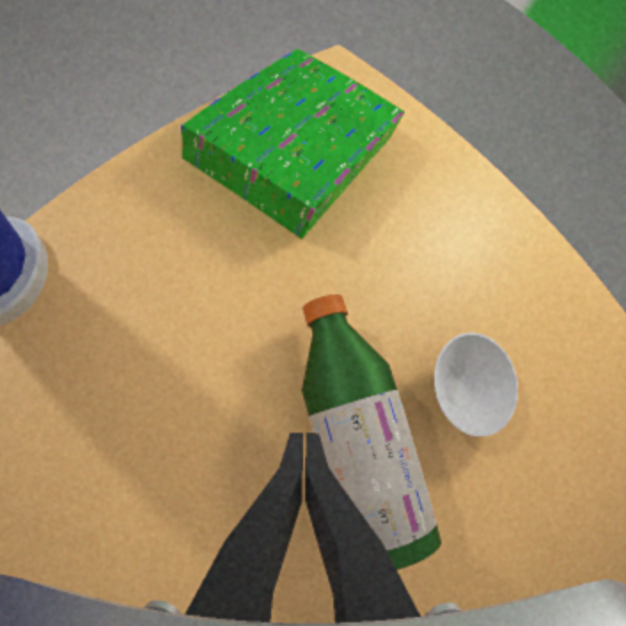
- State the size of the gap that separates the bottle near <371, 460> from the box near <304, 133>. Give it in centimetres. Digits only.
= 6.8
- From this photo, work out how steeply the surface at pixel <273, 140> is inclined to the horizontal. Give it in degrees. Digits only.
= 0
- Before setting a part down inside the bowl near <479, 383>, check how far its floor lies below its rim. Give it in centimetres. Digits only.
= 2.8
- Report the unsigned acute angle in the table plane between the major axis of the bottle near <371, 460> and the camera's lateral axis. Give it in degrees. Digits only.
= 74
